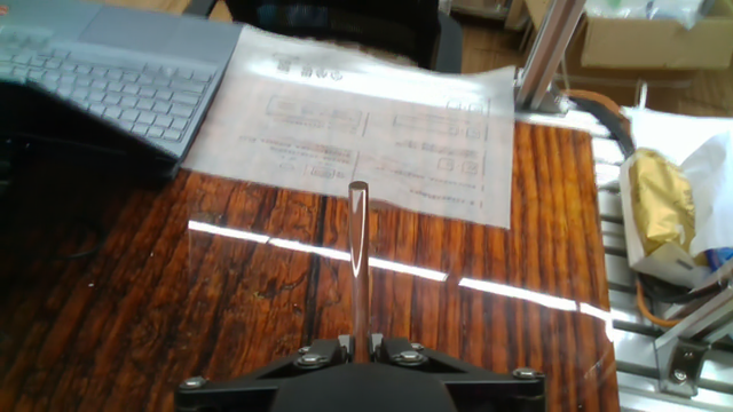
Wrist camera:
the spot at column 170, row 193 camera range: 52 cm
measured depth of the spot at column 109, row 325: 44 cm
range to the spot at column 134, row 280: 46 cm
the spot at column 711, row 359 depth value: 45 cm
